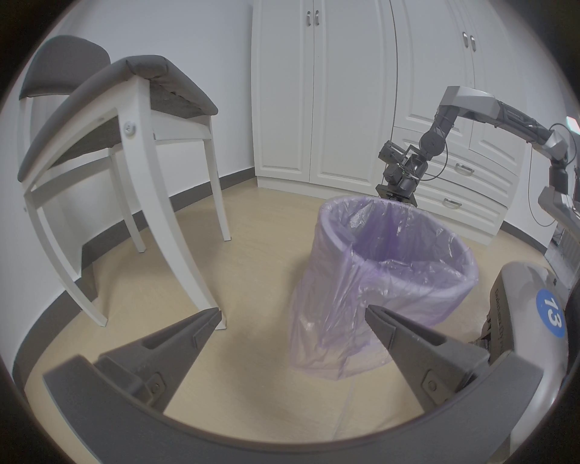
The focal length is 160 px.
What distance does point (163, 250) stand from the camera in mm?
161

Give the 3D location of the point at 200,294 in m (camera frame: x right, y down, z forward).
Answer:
(-0.140, 0.099, 0.218)

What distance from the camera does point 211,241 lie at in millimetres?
553

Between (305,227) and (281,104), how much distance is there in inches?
27.51

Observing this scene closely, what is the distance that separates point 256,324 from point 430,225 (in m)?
0.389

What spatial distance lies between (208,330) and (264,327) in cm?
27.0

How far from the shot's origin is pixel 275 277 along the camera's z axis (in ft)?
1.390

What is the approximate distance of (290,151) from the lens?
84.2 centimetres

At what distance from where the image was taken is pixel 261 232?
61.0 cm

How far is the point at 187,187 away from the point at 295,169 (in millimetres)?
651

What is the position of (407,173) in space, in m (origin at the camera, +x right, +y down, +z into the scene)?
(0.278, -0.138, 0.298)

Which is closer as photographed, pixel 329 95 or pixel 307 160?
pixel 329 95

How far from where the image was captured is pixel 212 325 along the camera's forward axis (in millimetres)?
80

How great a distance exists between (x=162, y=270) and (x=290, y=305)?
1.394 feet

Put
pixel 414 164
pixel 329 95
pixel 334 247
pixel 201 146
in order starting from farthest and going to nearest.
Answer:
1. pixel 201 146
2. pixel 329 95
3. pixel 414 164
4. pixel 334 247

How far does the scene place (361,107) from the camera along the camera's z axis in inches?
22.08

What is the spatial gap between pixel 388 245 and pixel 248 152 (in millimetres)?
1249

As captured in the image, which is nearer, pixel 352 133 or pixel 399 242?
pixel 399 242

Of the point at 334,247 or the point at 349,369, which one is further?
the point at 349,369

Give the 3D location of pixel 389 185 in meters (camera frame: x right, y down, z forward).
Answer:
(0.241, -0.112, 0.326)

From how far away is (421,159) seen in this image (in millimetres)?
285

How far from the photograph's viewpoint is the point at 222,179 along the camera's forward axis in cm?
103.7

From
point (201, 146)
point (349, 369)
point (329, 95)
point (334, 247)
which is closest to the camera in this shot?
point (334, 247)
